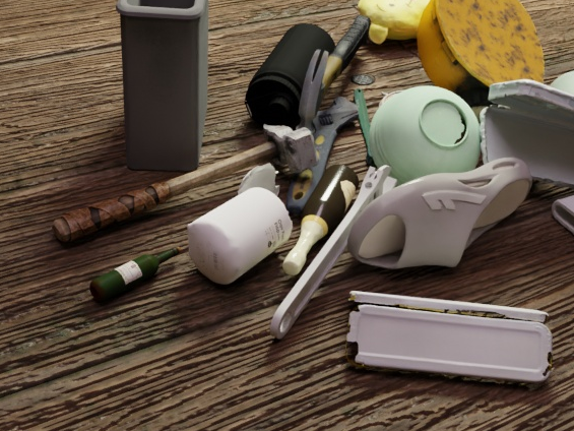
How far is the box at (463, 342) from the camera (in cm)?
95.4
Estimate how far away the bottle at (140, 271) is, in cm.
98.3
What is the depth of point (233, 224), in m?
0.997
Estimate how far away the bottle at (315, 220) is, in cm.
107.6
